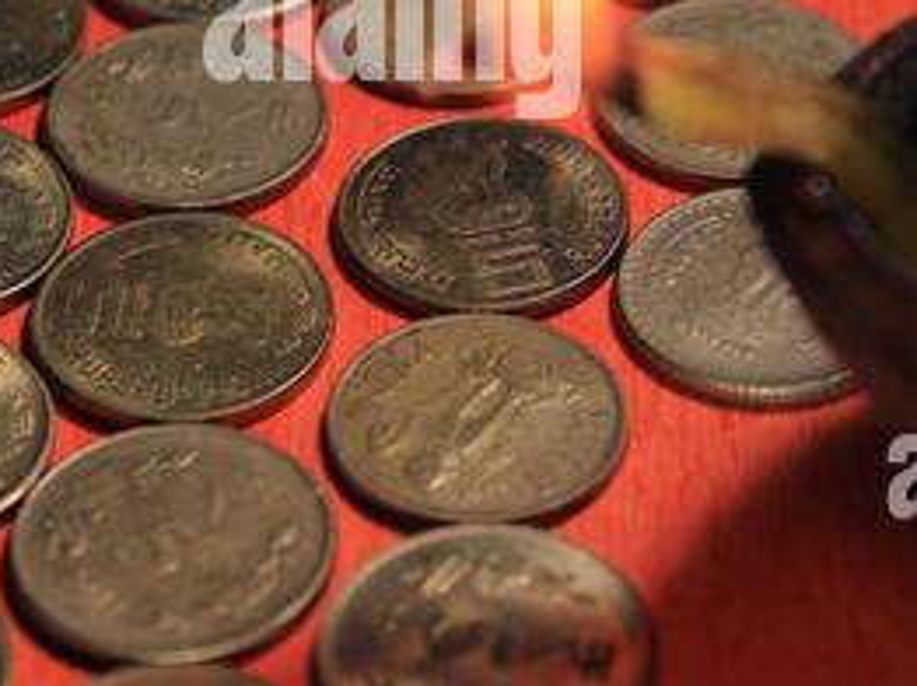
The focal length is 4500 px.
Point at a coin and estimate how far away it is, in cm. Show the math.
Location: (484, 659)
Opposite edges: (316, 666), (652, 649)
Size in the image = √((652 − 316)² + (666 − 649)²) = 336 px
Real size ≈ 2.6 cm
Depth = focal length × real size / size in the image = 4500 × 2.6 / 336 = 34.8 cm
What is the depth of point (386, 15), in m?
0.425
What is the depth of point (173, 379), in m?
0.379
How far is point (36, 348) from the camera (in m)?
0.383
